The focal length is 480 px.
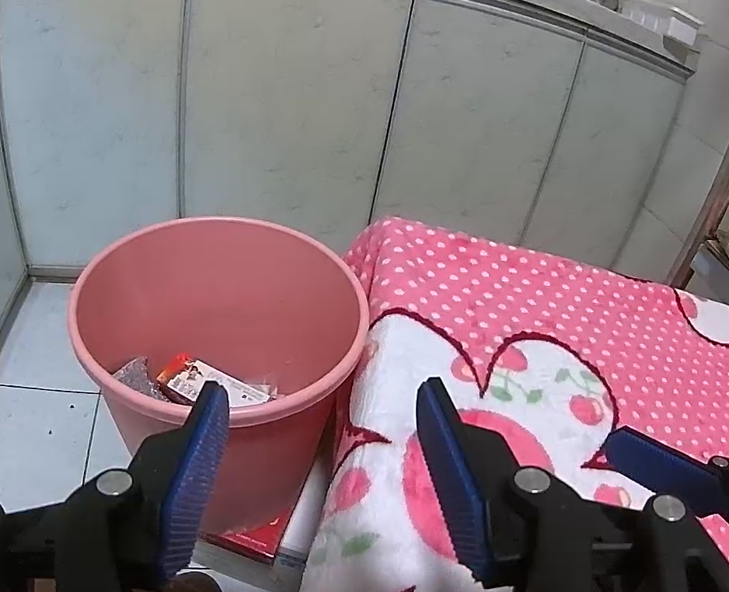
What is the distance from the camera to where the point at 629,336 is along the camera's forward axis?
0.407m

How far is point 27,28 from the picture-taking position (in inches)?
23.15

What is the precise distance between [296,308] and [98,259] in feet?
0.595

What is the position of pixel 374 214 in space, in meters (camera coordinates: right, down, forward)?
(0.023, -0.172, 1.008)

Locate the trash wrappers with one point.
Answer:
(190, 377)

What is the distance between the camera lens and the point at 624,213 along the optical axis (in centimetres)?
115.9

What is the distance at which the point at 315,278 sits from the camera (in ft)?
1.345

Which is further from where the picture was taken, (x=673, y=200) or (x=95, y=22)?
(x=673, y=200)

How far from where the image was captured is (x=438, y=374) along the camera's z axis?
324mm

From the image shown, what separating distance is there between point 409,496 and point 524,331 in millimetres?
194

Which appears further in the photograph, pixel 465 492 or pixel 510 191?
pixel 510 191

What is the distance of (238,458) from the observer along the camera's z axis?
0.982ft

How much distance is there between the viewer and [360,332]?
0.330m

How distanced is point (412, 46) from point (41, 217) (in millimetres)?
825

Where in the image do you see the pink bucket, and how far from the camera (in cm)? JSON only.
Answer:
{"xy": [143, 288], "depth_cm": 39.2}

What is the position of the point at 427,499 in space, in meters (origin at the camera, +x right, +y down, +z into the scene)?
(0.036, 0.112, 0.246)

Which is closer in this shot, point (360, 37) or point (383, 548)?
point (383, 548)

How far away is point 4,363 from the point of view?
2.452 ft

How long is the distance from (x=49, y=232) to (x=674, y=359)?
109.5 centimetres
